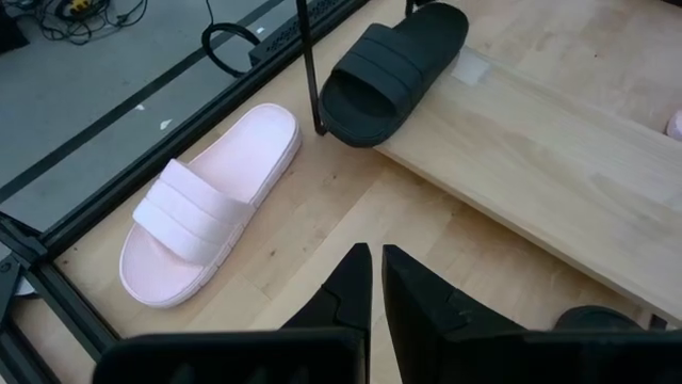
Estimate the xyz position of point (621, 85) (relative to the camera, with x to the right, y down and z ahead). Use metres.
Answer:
(0.379, -0.150, 0.465)

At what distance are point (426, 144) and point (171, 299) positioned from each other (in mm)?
295

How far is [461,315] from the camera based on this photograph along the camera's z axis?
0.210 feet

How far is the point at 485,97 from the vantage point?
0.399m

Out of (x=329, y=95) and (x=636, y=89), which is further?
(x=636, y=89)

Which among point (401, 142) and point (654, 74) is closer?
point (401, 142)

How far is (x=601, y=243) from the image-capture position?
315 mm

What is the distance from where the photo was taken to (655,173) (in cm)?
34.8

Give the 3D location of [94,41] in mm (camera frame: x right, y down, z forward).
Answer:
(-1320, -817, 1801)

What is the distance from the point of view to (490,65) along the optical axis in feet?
1.388

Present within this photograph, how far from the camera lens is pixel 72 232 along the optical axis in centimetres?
36.0

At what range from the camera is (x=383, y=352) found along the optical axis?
31.4 cm

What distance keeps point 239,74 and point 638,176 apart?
1604mm

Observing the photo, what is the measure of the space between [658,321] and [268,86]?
500 millimetres

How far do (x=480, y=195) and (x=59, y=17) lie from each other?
8.176 ft

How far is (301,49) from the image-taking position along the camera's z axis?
19.19 inches

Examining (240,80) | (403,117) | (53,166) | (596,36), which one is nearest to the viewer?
(403,117)
